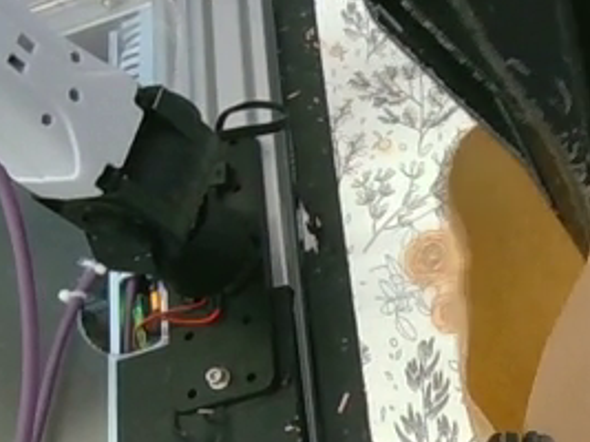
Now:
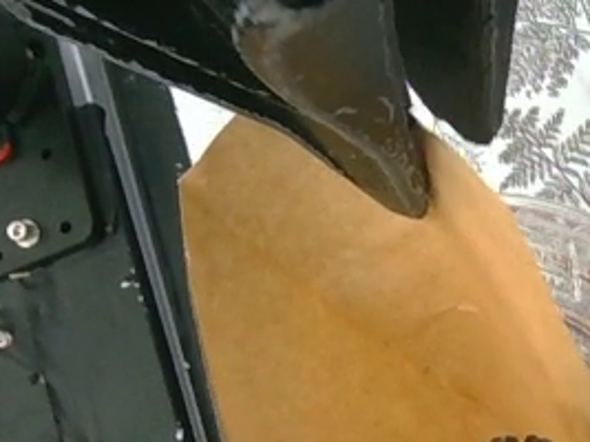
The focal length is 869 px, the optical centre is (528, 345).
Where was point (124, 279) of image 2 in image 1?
[289, 424]
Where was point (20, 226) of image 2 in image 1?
[217, 372]
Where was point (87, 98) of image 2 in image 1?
[284, 281]
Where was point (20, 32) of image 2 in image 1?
[247, 228]
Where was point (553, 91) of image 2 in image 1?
out of view
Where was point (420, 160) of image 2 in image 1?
moved
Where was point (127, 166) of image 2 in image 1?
[305, 337]
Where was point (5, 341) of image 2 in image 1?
out of view
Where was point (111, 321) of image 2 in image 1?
out of view
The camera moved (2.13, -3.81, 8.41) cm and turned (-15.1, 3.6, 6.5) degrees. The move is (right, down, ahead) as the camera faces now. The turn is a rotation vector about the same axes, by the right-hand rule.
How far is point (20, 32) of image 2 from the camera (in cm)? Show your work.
Match in image 1: (247, 228)
Lens distortion: too large to triangulate
Depth by eye ~ 42.3 cm
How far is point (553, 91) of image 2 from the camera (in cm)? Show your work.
Match in image 1: out of view, so can't triangulate
Depth by eye ~ 39.7 cm
